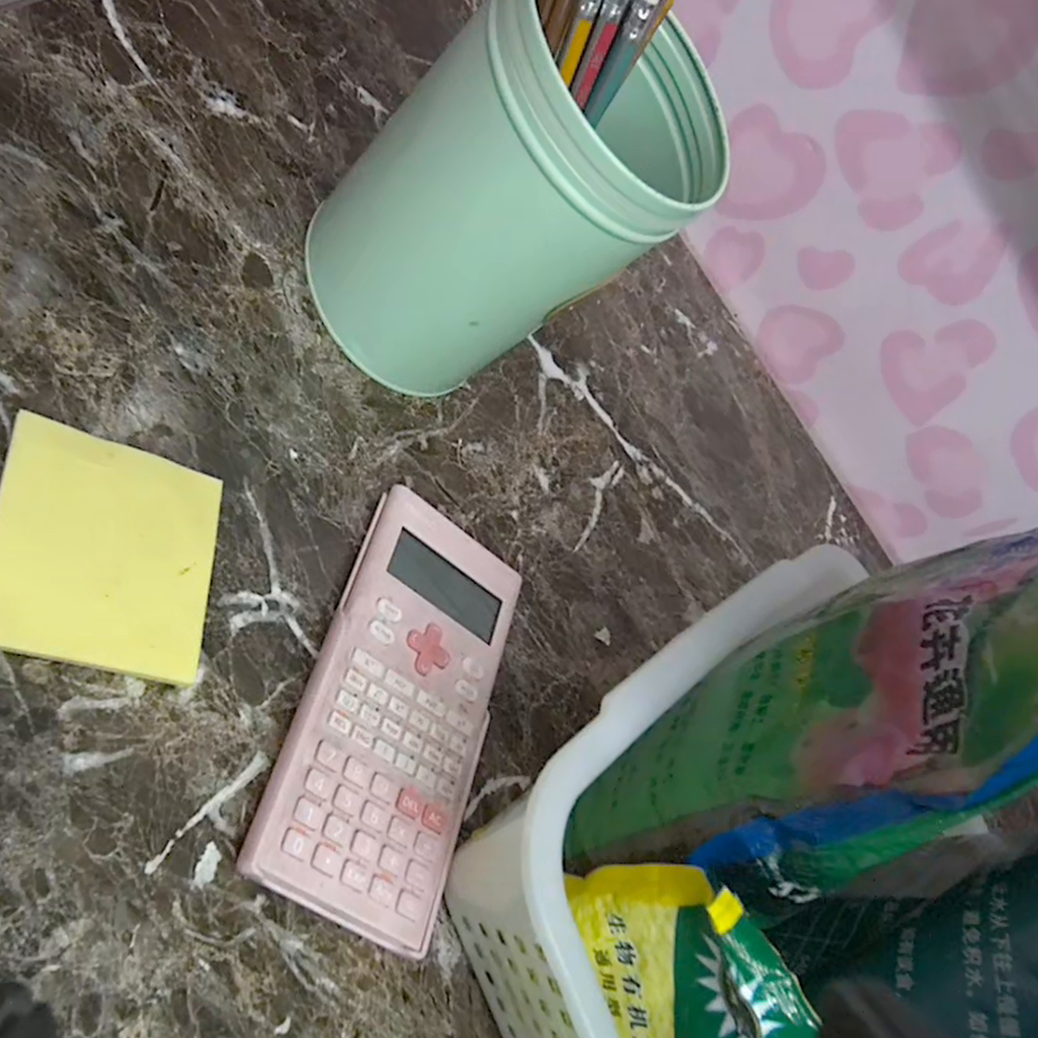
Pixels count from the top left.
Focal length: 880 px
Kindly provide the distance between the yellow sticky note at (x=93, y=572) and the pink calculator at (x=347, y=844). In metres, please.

Around 0.128 m

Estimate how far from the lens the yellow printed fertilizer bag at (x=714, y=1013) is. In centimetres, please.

Around 25.8 cm

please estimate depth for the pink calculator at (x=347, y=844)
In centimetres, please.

Around 32.0 cm

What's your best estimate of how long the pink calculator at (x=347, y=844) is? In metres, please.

Around 0.158 m

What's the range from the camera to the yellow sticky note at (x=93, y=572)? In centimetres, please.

Around 30.2 cm

